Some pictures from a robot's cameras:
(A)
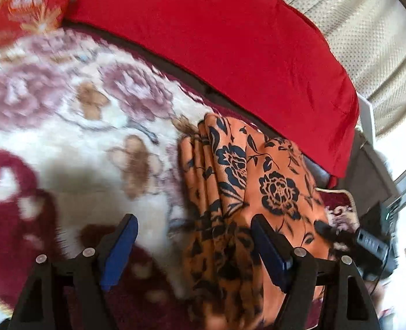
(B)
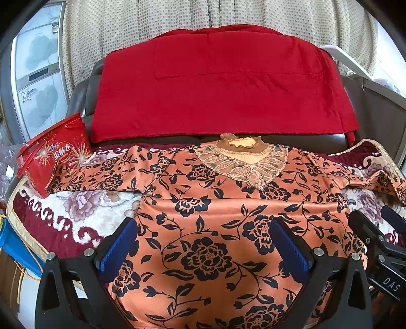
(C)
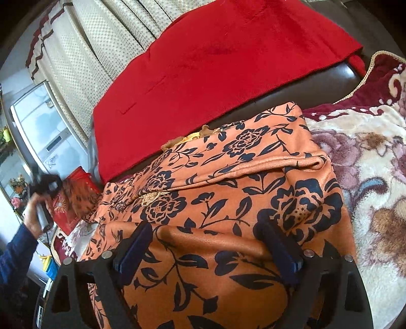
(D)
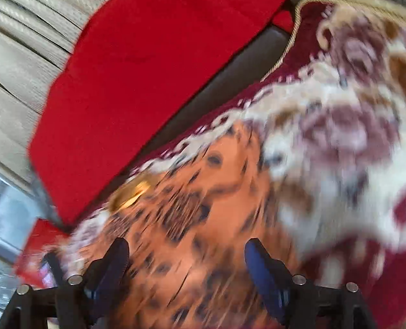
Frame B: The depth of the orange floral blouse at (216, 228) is 24.1 cm.
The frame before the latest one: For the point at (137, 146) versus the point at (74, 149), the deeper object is the point at (74, 149).
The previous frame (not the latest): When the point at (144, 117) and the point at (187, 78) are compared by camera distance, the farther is the point at (144, 117).
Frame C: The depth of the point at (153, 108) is 51.3 cm.
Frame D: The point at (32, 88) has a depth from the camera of 76.5 cm.
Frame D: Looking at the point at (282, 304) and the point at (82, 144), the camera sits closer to the point at (282, 304).
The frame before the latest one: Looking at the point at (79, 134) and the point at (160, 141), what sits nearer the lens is the point at (160, 141).
